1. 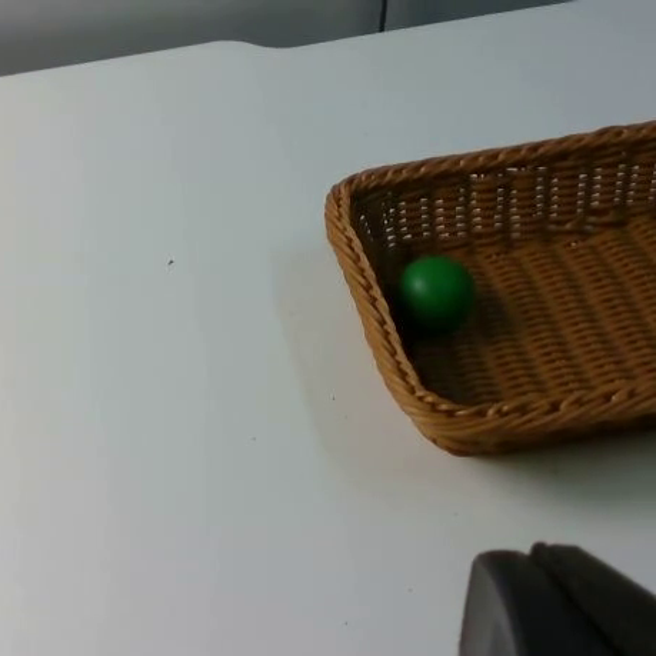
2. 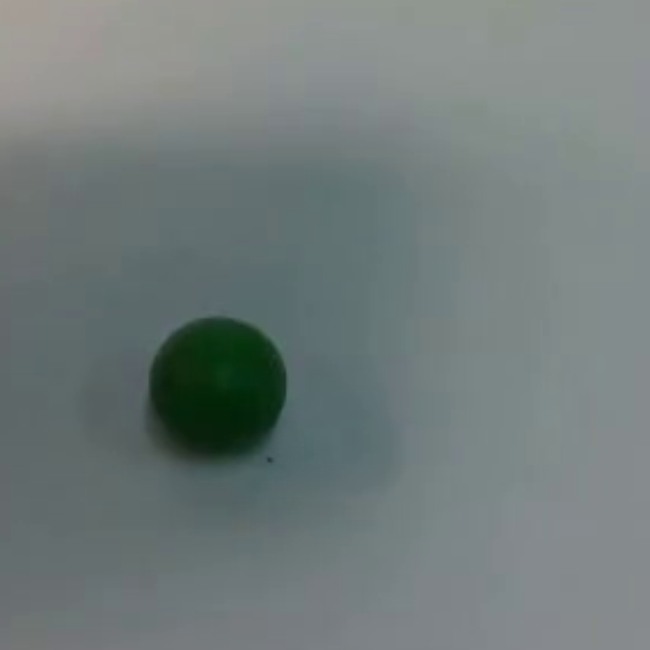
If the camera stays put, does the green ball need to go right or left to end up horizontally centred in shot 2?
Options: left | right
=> right
